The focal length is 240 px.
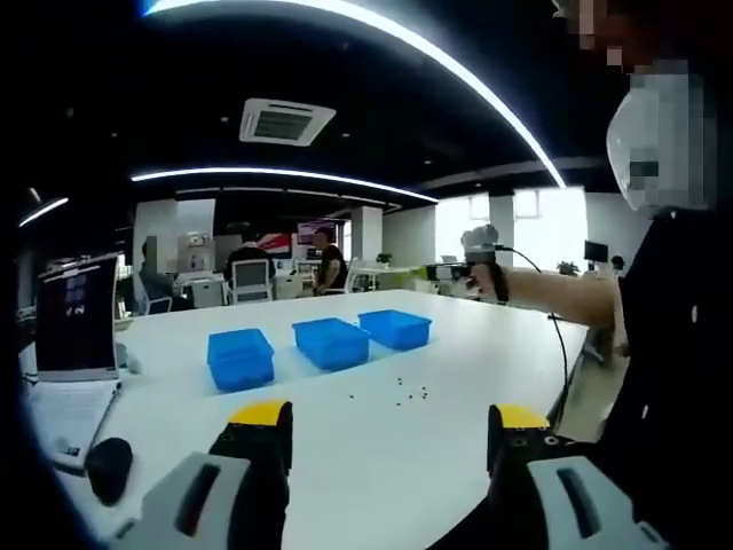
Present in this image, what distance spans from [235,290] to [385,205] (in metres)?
4.084

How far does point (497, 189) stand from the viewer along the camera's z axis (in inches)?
178.17

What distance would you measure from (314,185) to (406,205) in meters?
2.118

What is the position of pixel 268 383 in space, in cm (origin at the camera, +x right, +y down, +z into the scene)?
(-19.5, 14.6, 36.0)

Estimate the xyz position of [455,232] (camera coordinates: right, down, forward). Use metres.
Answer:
(1.617, -1.456, 5.127)

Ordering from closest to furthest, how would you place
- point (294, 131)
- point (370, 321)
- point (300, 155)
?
point (370, 321), point (294, 131), point (300, 155)

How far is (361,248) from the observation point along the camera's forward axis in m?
5.302

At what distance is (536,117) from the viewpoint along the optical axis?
180.0 cm

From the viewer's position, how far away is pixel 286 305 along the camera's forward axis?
1031 mm

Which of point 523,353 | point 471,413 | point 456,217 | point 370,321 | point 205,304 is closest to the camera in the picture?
point 471,413

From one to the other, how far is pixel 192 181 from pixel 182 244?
1.331 m

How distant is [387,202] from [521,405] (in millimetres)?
5391

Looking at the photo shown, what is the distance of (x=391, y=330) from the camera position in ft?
1.774

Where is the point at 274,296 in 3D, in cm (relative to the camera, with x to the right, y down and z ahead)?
(-142.0, -1.1, 293.4)

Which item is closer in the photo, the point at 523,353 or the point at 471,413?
the point at 471,413

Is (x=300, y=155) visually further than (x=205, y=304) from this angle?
Yes

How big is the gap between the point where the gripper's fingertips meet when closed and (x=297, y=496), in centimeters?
15.2

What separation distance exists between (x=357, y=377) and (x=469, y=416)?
0.201 metres

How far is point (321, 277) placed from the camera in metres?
2.361

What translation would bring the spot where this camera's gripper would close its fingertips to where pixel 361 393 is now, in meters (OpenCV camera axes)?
(-0.031, 0.098, 0.227)

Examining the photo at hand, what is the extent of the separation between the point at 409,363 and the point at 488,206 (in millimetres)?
5247

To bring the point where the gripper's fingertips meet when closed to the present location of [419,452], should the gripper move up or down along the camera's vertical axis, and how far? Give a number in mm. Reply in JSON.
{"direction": "down", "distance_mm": 119}

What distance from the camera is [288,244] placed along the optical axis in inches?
195.68

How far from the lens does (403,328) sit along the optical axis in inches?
21.17

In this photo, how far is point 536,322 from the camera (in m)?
0.735

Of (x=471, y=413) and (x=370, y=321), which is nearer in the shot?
(x=471, y=413)

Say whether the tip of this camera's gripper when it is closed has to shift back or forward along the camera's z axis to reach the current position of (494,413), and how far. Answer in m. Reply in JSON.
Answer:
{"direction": "back", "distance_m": 0.023}
